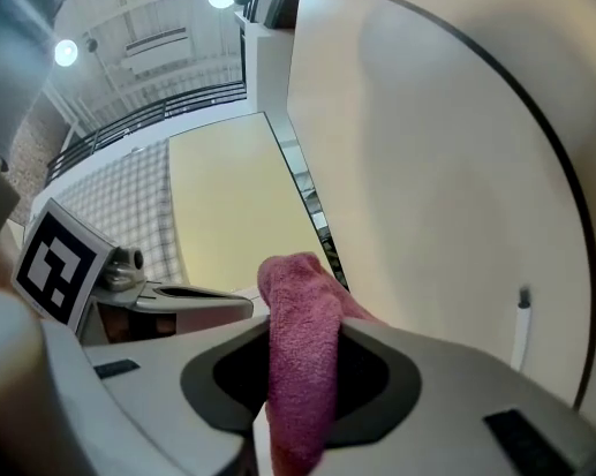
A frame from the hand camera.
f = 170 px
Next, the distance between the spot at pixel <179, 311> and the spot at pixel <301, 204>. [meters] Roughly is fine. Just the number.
0.79
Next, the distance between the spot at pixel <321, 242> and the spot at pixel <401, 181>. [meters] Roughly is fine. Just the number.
0.54
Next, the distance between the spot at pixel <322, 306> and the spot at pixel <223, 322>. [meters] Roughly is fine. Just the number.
0.09
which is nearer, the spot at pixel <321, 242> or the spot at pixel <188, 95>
spot at pixel <321, 242>
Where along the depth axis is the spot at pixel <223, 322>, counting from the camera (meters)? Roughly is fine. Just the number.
0.13
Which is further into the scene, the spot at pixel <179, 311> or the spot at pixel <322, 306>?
spot at pixel <179, 311>
